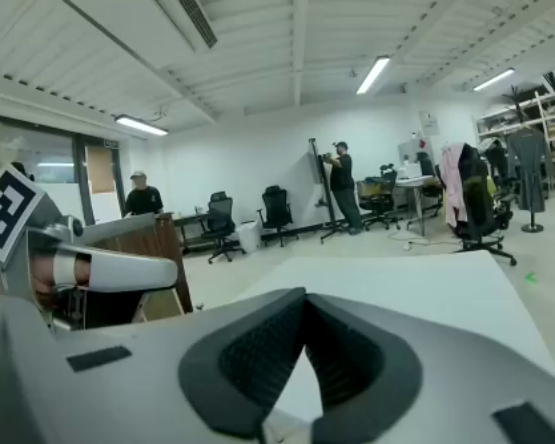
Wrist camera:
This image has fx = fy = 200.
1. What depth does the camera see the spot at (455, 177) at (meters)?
The depth at the spot at (455, 177) is 1.17 metres.
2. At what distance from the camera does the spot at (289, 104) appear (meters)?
The distance between the lens and the spot at (289, 104) is 3.74 metres.
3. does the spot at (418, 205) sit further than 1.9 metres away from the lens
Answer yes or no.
yes
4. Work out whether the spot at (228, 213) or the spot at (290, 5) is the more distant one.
Of the spot at (228, 213) and the spot at (290, 5), the one with the larger depth is the spot at (228, 213).
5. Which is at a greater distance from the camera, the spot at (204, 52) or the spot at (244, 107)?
Comparing the spot at (244, 107) and the spot at (204, 52), the more distant object is the spot at (244, 107).
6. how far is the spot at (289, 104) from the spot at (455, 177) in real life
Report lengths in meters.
Straight-line distance, the spot at (455, 177) to the spot at (289, 104): 3.54 metres.
